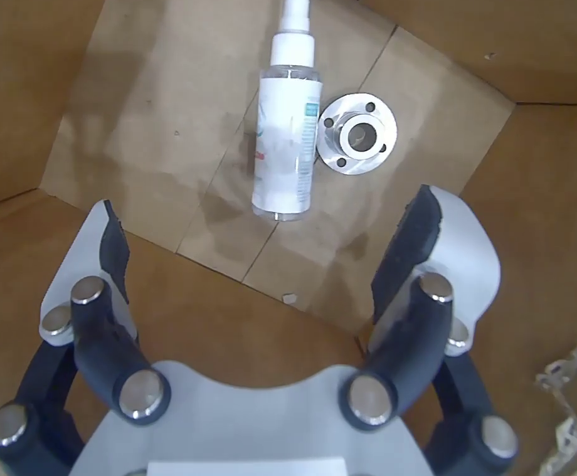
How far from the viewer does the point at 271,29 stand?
0.566 feet

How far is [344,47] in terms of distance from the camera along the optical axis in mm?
182

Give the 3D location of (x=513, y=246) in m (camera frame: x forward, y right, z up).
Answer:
(0.181, 0.130, -0.005)

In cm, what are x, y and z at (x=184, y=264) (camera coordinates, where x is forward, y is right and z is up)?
(22.9, -8.0, -2.1)

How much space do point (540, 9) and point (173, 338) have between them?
242 millimetres

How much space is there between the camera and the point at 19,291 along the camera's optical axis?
142 millimetres

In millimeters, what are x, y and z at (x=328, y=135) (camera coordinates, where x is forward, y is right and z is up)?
(202, 27, 70)

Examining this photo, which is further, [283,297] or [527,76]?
[283,297]

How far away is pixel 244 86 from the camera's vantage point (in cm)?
18.6

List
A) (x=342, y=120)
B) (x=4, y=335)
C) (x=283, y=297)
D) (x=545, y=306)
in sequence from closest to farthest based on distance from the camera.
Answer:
1. (x=4, y=335)
2. (x=545, y=306)
3. (x=342, y=120)
4. (x=283, y=297)

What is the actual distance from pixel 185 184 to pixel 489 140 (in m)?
0.23

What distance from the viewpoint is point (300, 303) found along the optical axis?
0.26m

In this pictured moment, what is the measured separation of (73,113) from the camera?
181mm

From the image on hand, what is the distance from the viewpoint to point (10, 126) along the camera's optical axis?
0.468 feet

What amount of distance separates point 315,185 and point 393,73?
9.3 centimetres

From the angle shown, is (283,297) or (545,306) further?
(283,297)

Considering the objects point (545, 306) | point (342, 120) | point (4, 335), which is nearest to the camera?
point (4, 335)

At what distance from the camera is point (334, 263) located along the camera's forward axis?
248 mm

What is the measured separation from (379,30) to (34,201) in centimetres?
26.1

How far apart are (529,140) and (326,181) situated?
0.14 metres

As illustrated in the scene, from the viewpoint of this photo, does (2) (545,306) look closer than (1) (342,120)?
Yes

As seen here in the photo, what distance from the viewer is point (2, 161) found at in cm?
15.1

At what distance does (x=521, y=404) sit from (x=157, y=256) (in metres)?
0.23
